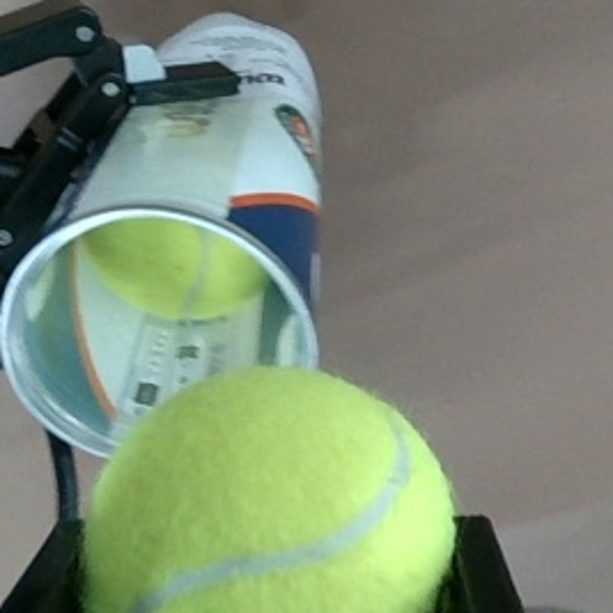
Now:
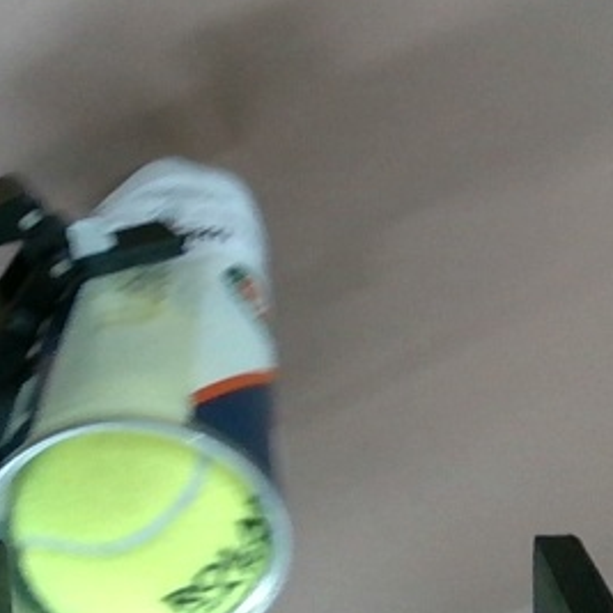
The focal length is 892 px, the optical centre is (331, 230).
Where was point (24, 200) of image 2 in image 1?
[80, 12]
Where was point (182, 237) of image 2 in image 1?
[236, 78]
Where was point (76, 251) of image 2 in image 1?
[130, 74]
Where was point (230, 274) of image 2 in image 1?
[281, 110]
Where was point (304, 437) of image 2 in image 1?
[338, 323]
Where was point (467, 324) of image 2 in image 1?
[511, 217]
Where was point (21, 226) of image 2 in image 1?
[77, 36]
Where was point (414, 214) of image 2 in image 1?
[466, 97]
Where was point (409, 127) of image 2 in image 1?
[468, 3]
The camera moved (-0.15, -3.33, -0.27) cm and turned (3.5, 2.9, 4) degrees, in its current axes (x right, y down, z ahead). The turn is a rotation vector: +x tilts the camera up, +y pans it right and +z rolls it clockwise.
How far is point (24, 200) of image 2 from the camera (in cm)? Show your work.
Same point in image 1: (80, 12)
Lens distortion: small
Without the rotation = (80, 12) rotated by (-3.5, -2.9, -4) degrees = (21, 85)
Parallax in y = 85 - 200 = -115 px
Pixels from centre = 85 - 230 = -145 px
Depth = (focal length · move down - pixels from centre · move ahead) / parallax = (892 · (-3.33) - (-145) · (-0.27)) / (-115) = (-2970.36 - 39.15) / (-115) = -3009.51 / (-115) = 26.2 cm
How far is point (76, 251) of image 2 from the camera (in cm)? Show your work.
Same point in image 1: (130, 74)
Lens distortion: small
Without the rotation = (130, 74) rotated by (-3.5, -2.9, -4) degrees = (75, 144)
Parallax in y = 144 - 251 = -107 px
Pixels from centre = 144 - 230 = -86 px
Depth = (focal length · move down - pixels from centre · move ahead) / parallax = (892 · (-3.33) - (-86) · (-0.27)) / (-107) = (-2970.36 - 23.22) / (-107) = -2993.58 / (-107) = 28.0 cm
